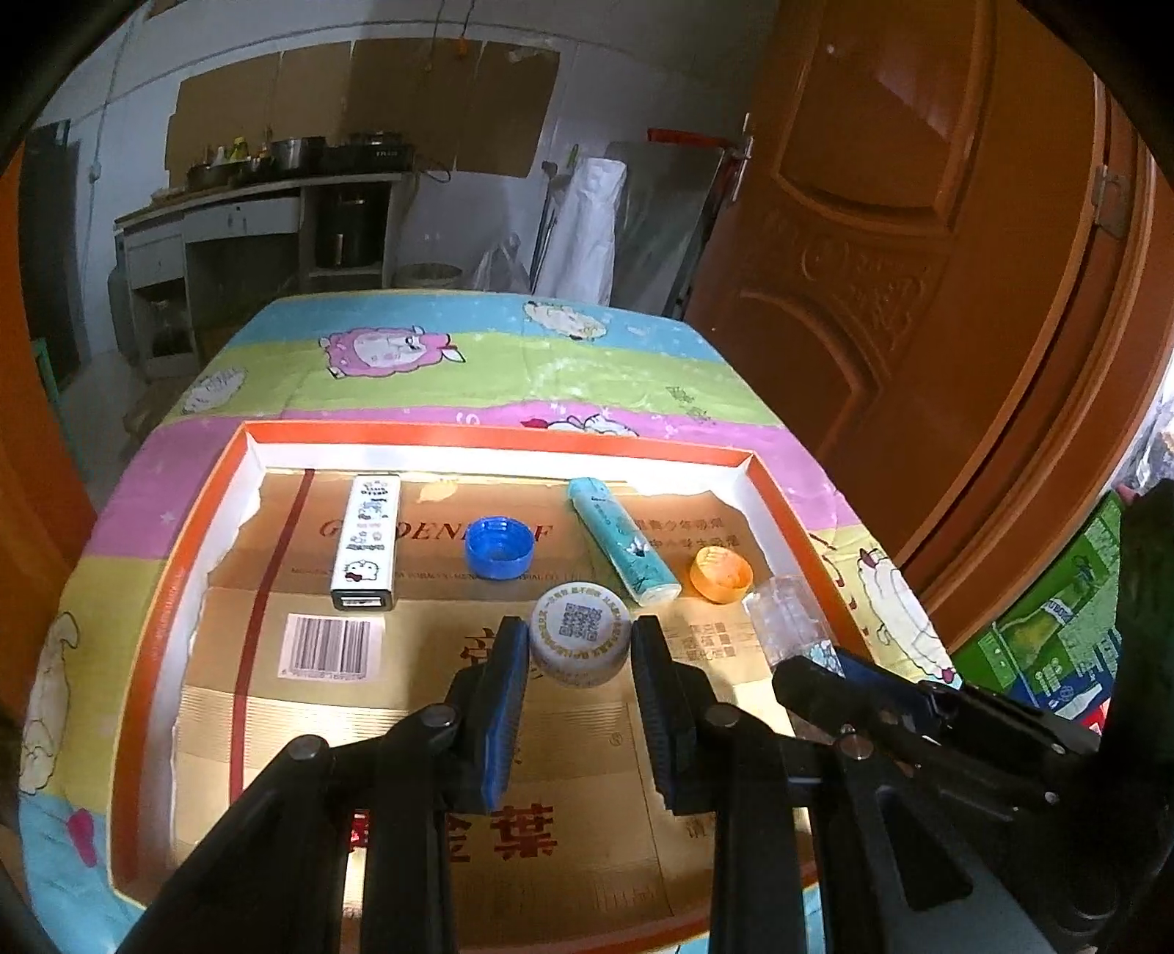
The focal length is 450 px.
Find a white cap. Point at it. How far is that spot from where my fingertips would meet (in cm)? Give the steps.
Where the fingertips would meet: pixel (581, 630), depth ≈ 13.1 cm
White cap: pixel (580, 643), depth ≈ 11.9 cm
Forward = object depth - fingertip depth = 11.9 - 13.1 = -1.2 cm
Right of the fingertips ≈ 0.0 cm
Down from the fingertips ≈ 0.1 cm
Distance = √(forward² + right² + down²) = √((-1.2)² + 0.0² + 0.1²) = 1.2 cm
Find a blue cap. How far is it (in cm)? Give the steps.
Pixel: (499, 547)
Edge pixels: (464, 548), (534, 548)
Apparent size = 534 - 464 = 70 px
Real size ≈ 3.1 cm
Distance = focal length × real size / apparent size = 450 × 3.1 / 70 = 19.9 cm
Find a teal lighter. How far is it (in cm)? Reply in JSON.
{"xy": [622, 539], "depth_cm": 21.1}
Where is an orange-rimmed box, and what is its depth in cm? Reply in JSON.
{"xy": [499, 436], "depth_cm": 22.9}
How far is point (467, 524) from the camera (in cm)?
21.4
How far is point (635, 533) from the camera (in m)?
0.217
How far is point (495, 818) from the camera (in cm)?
12.4
